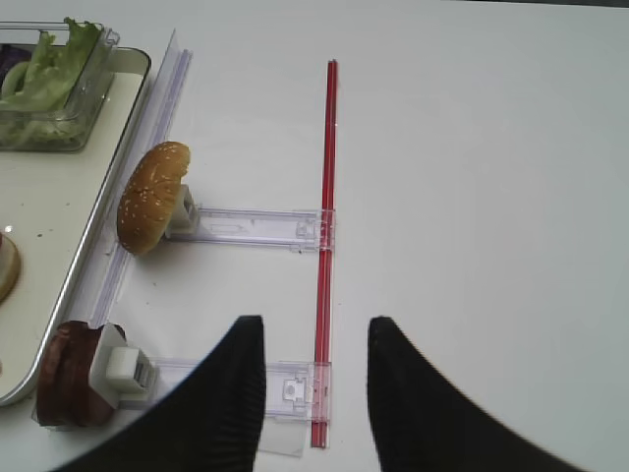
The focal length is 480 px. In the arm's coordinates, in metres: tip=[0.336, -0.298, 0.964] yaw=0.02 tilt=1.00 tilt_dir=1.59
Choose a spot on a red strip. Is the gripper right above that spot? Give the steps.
Red strip: pixel (321, 341)
Spot straight below the gripper: below the image
Offset right in the image ~ 0.004 m
Offset up in the image ~ 0.089 m
Image right, in the arm's axes = (cos(yaw), sin(yaw)) = (cos(0.02), sin(0.02)) = (1.000, 0.020)
Image up, in the arm's axes = (-sin(yaw), cos(yaw)) = (-0.020, 1.000)
Move = offset right * image right + offset up * image up = 0.004 * (1.000, 0.020) + 0.089 * (-0.020, 1.000) = (0.002, 0.089) m
New position = tip + move = (0.336, -0.298) + (0.002, 0.089) = (0.338, -0.209) m
Length of the move = sqrt(0.002**2 + 0.089**2) = 0.089 m
Lined up (within 0.02 m)? 0.089 >= 0.02, so no
